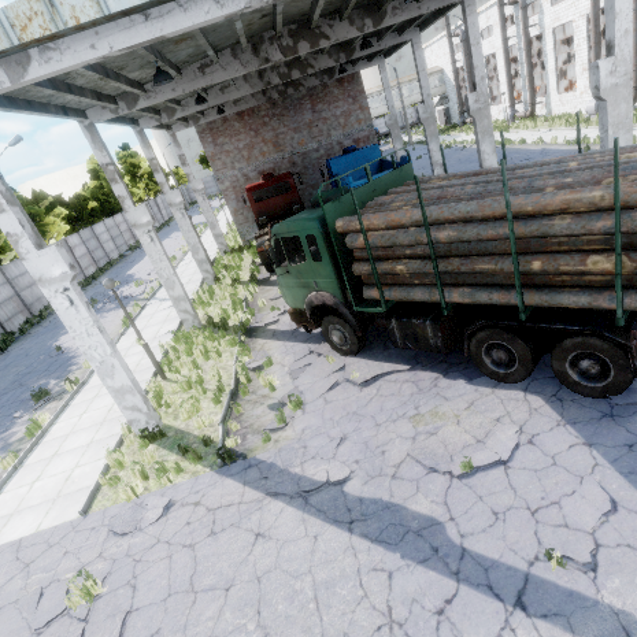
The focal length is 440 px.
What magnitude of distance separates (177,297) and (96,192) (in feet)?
158

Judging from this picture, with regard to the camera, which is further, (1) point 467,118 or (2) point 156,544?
(1) point 467,118

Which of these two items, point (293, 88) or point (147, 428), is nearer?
point (147, 428)

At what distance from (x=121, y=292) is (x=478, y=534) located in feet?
92.0

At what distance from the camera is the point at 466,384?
8.77 metres

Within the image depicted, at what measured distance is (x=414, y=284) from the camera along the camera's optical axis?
873 centimetres

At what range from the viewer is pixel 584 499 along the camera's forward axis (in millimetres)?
5544

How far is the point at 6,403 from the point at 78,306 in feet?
33.1

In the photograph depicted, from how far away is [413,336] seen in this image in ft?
30.1

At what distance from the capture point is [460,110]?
190 ft

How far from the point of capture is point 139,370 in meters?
15.7

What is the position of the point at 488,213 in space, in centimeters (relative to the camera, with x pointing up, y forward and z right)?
(162, 674, 266)

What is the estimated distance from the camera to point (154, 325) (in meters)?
20.2

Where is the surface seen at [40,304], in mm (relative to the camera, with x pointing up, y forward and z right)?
(776, 31579, -18806)

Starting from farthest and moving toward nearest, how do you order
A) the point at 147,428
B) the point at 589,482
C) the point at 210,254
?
the point at 210,254 > the point at 147,428 > the point at 589,482

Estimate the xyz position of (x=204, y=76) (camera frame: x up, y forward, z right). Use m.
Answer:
(7.71, 14.92, -3.57)

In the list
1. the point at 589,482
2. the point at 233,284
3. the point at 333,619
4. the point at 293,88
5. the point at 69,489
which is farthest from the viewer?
the point at 293,88

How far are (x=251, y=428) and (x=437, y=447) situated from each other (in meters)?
4.43

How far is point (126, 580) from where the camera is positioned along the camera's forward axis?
282 inches

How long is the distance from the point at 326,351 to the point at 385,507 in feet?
19.2

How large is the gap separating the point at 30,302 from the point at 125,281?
19.1ft

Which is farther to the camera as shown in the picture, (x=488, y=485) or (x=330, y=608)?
(x=488, y=485)

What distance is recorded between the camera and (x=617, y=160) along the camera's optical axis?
5.19 meters
